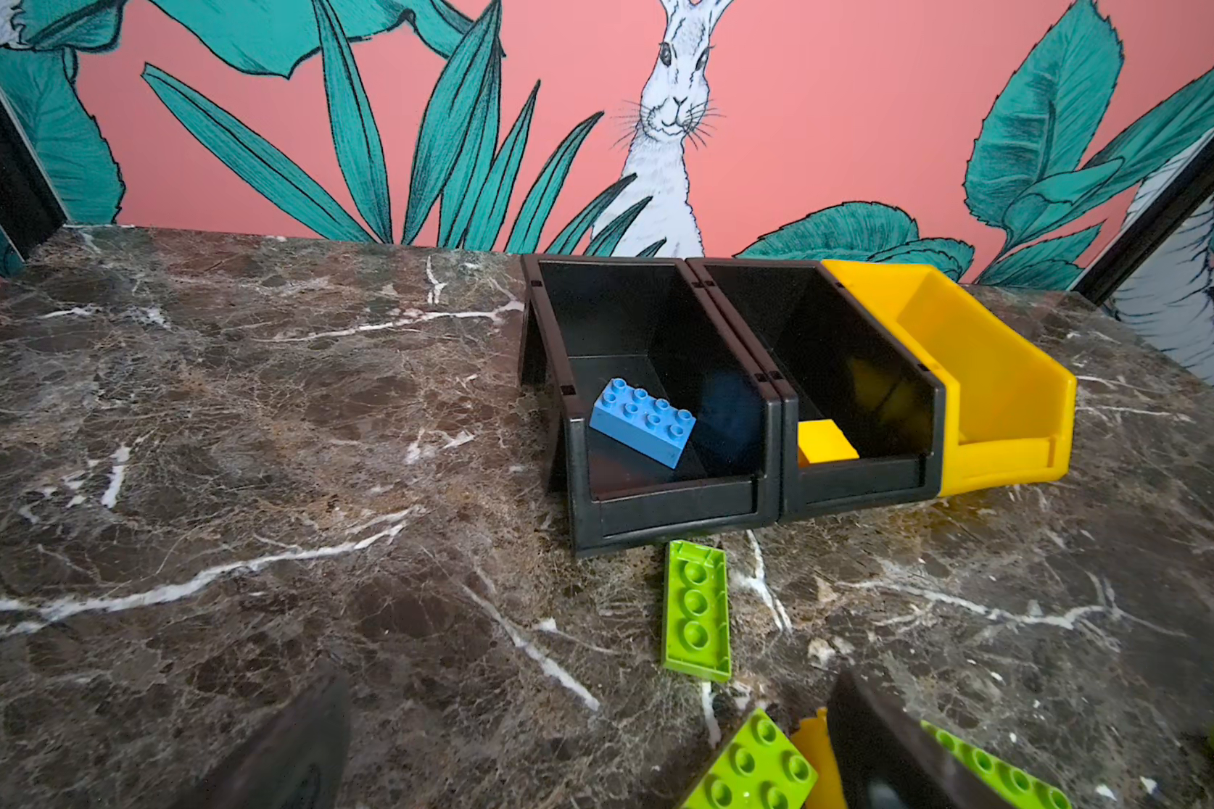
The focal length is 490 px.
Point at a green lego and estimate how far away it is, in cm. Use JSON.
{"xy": [696, 650], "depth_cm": 23.6}
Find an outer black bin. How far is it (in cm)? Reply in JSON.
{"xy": [619, 318], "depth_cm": 36.8}
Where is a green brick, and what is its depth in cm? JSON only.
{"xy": [1044, 799], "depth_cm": 21.7}
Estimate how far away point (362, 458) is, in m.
0.291
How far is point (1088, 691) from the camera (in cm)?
26.8
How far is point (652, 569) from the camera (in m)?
0.274
